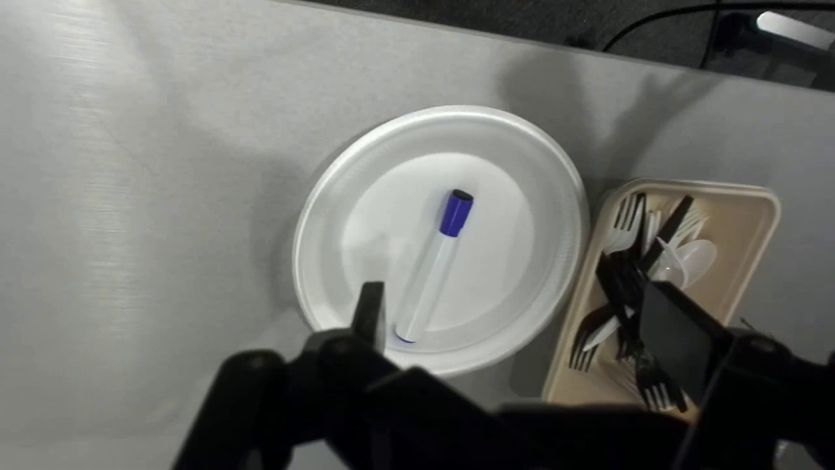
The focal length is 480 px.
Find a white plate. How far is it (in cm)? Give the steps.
Pixel: (506, 241)
Edge pixels: (315, 183), (570, 285)
Span in the image = √((570 − 315)² + (285 − 183)²) = 275 px
Real span ≈ 21.4 cm
Distance = focal length × real span ÷ span in the image = 480 × 21.4 ÷ 275 = 37.4 cm
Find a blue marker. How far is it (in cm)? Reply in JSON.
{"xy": [430, 267], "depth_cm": 38.1}
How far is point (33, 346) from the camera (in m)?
0.345
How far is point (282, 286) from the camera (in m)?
0.364
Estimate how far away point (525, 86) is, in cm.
33.2
